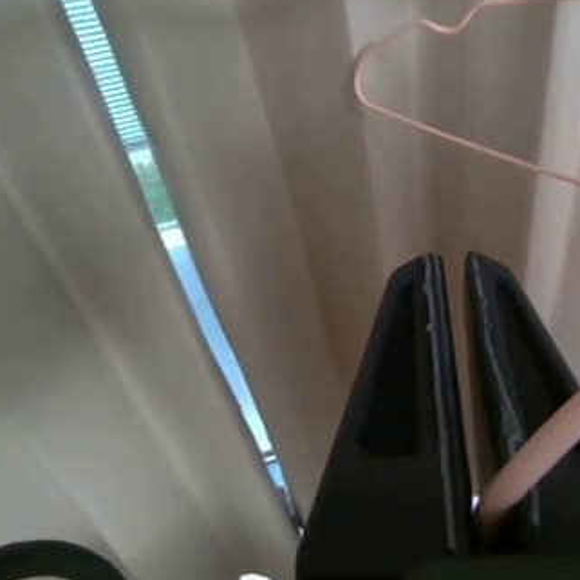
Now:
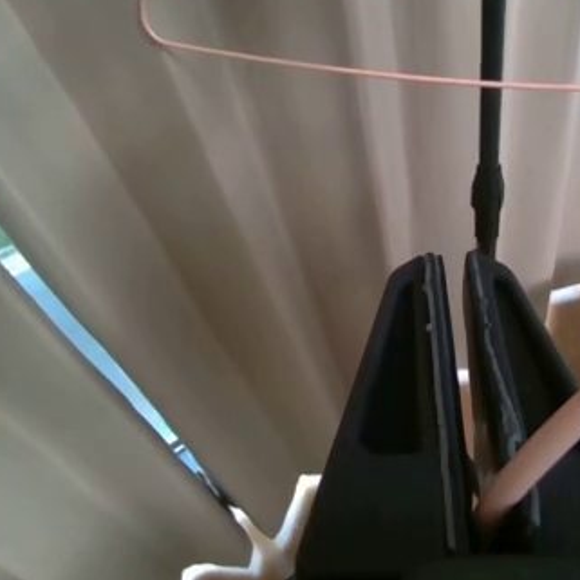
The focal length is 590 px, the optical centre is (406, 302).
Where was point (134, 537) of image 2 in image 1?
[208, 530]
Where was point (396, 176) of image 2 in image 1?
[551, 261]
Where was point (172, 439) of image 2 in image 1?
[266, 448]
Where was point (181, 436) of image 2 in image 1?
[275, 447]
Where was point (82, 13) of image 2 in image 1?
[302, 61]
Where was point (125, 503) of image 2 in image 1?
[210, 497]
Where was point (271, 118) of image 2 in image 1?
[444, 183]
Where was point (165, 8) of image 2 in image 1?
[375, 67]
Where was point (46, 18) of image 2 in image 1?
[271, 61]
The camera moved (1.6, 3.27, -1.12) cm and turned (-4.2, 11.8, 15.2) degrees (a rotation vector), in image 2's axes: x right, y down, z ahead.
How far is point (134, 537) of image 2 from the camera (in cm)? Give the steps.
Match in image 1: (208, 530)
Lens distortion: small
Corrected for the turn = (208, 530) rotated by (4.2, -11.8, -15.2) degrees = (138, 561)
Disparity in y = 561 - 537 = 24 px
Pixels from centre = 561 - 302 = 259 px
Depth = (focal length × move down - pixels from centre × move ahead) / disparity = (590 × 3.27 - 259 × (-1.12)) / 24 = (1929.3 - (-290.08)) / 24 = 2219.38 / 24 = 92.5 cm
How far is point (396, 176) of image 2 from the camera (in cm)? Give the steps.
Match in image 1: (551, 261)
Lens distortion: small
Corrected for the turn = (551, 261) rotated by (4.2, -11.8, -15.2) degrees = (408, 199)
Disparity in y = 199 - 176 = 23 px
Pixels from centre = 199 - 302 = -103 px
Depth = (focal length × move down - pixels from centre × move ahead) / disparity = (590 × 3.27 - (-103) × (-1.12)) / 23 = (1929.3 - 115.36) / 23 = 1813.94 / 23 = 78.9 cm
